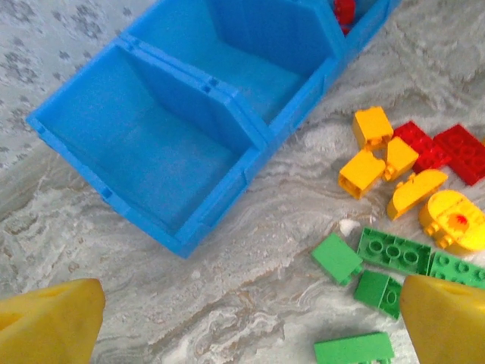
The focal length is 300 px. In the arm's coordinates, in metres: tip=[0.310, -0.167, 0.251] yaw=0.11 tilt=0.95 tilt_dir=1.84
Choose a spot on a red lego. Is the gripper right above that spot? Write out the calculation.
Red lego: at (465, 151)
Spot straight below the gripper: (300, 324)
Error right in the image ≈ 0.190 m
Error up in the image ≈ 0.166 m
Image right, in the arm's axes = (cos(yaw), sin(yaw)) = (cos(0.11), sin(0.11)) = (0.994, 0.110)
Image up, in the arm's axes = (-sin(yaw), cos(yaw)) = (-0.110, 0.994)
Move = error right × image right + error up × image up = 0.190 × (0.994, 0.110) + 0.166 × (-0.110, 0.994) = (0.171, 0.186) m
Goal = tip + move = (0.310, -0.167) + (0.171, 0.186) = (0.481, 0.019) m
Distance to move = √(0.171² + 0.186²) = 0.253 m
Lined up (within 0.02 m)? 0.253 ≥ 0.02, so no
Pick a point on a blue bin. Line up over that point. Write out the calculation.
Blue bin: at (172, 119)
Spot straight below the gripper: (300, 324)
Error right in the image ≈ -0.166 m
Error up in the image ≈ 0.275 m
Image right, in the arm's axes = (cos(yaw), sin(yaw)) = (cos(0.11), sin(0.11)) = (0.994, 0.110)
Image up, in the arm's axes = (-sin(yaw), cos(yaw)) = (-0.110, 0.994)
Move = error right × image right + error up × image up = -0.166 × (0.994, 0.110) + 0.275 × (-0.110, 0.994) = (-0.195, 0.255) m
Goal = tip + move = (0.310, -0.167) + (-0.195, 0.255) = (0.115, 0.088) m
Distance to move = √((-0.195)² + 0.255²) = 0.321 m
Lined up before the move (within 0.02 m)? 0.321 ≥ 0.02, so no
